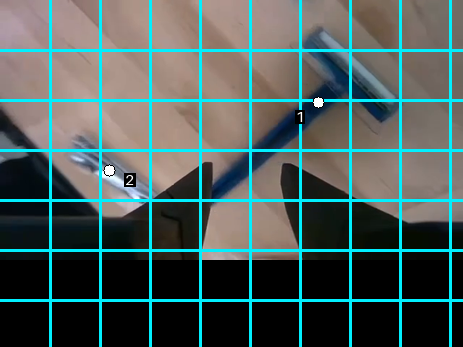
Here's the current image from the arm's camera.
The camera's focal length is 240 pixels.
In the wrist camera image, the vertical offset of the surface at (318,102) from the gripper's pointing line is 0.03m up.
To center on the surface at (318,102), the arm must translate right.
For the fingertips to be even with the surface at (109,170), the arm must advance 0.06m.
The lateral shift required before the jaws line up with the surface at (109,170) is 0.10m to the left.
